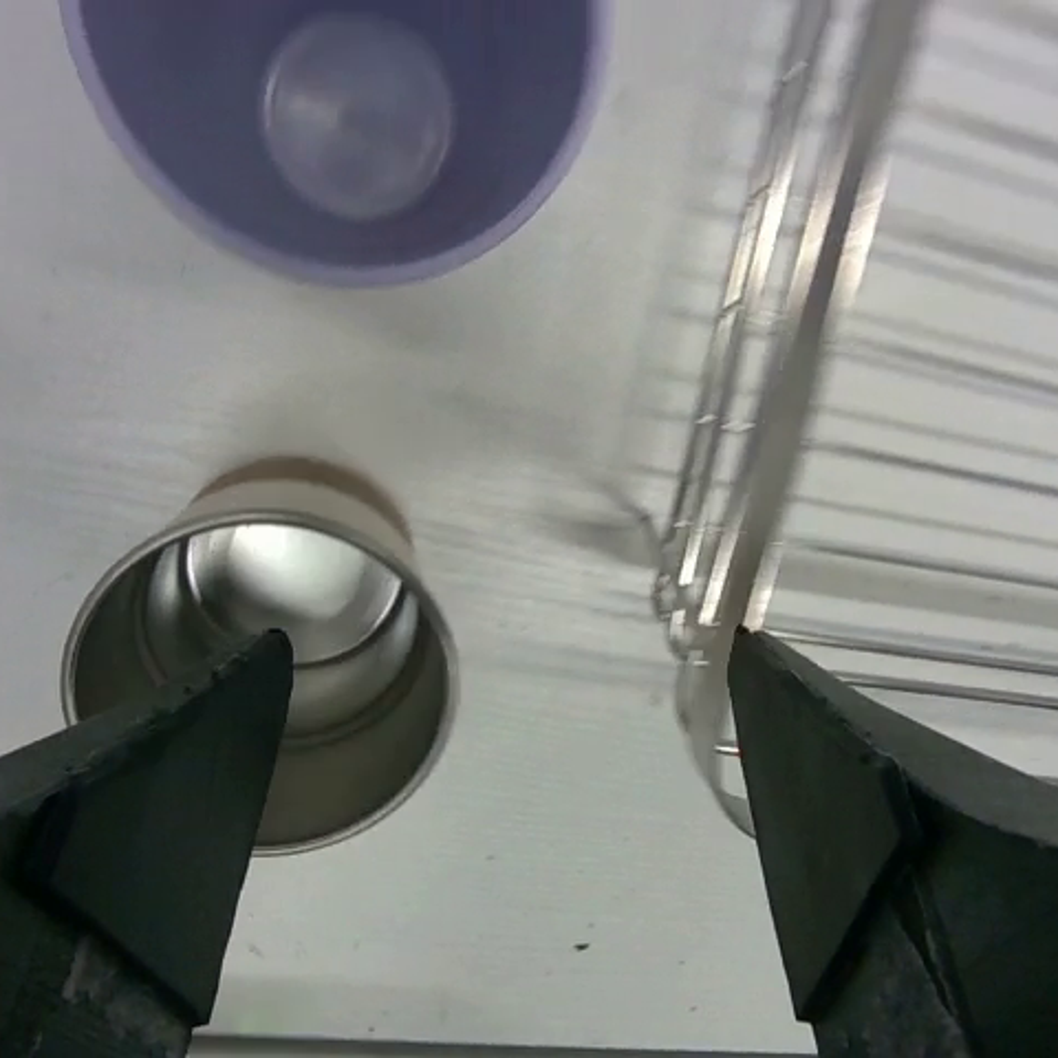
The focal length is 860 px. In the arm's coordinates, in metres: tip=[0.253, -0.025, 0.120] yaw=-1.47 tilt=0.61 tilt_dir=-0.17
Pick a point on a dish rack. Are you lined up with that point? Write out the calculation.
Dish rack: pixel (955, 479)
Going straight down, the gripper lands at: (444, 521)
Offset right in the image ≈ 0.170 m
Offset up in the image ≈ 0.010 m
Image right, in the arm's axes = (cos(yaw), sin(yaw)) = (cos(-1.47), sin(-1.47)) = (0.101, -0.995)
Image up, in the arm's axes = (-sin(yaw), cos(yaw)) = (0.995, 0.101)
Move = offset right * image right + offset up * image up = 0.170 * (0.101, -0.995) + 0.010 * (0.995, 0.101) = (0.027, -0.168) m
New position = tip + move = (0.253, -0.025) + (0.027, -0.168) = (0.280, -0.193) m
Distance to move = sqrt(0.027^2 + (-0.168)^2) = 0.170 m
Lined up (within 0.02 m)? 0.170 >= 0.02, so no
